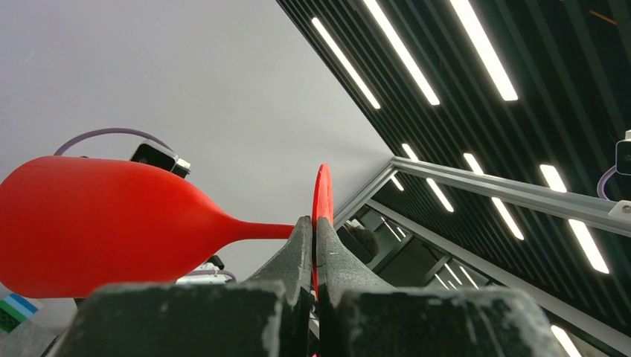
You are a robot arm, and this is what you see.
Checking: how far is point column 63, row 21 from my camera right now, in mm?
Around 679 millimetres
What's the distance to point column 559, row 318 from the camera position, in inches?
Around 137.0 inches
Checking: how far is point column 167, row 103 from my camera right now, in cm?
Around 76.5 centimetres
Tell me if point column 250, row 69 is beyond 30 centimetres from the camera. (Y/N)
Y
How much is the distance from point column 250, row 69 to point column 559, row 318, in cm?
Around 426.6 centimetres
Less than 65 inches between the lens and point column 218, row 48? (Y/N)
Y
